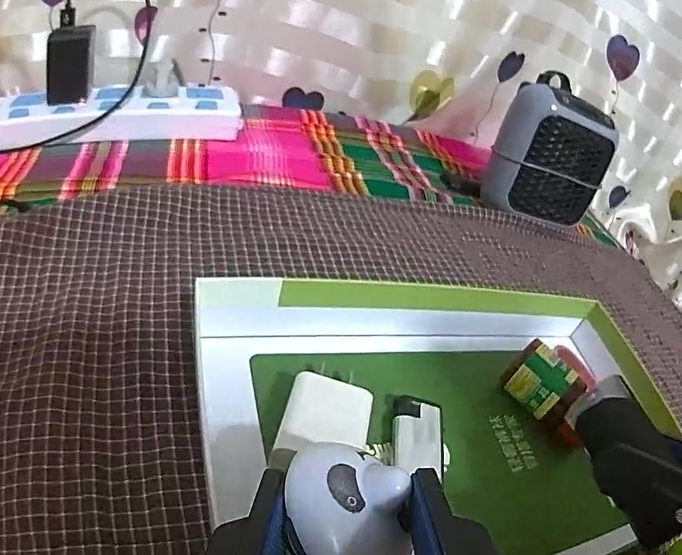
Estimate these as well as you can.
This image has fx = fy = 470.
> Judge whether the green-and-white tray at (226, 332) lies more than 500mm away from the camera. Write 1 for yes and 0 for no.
0
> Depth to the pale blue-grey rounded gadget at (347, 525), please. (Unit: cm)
From the viewpoint of this photo, the pale blue-grey rounded gadget at (347, 525) is 9.3cm away.
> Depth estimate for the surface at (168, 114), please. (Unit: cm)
The z-distance from the camera to the surface at (168, 114) is 35.1cm.
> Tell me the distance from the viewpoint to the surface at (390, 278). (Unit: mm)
The surface at (390, 278) is at a depth of 286mm.
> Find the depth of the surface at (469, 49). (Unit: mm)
The camera is separated from the surface at (469, 49) by 461mm.
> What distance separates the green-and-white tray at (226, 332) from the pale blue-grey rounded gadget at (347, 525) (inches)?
distance from the green-and-white tray at (226, 332) to the pale blue-grey rounded gadget at (347, 525) is roughly 5.1in
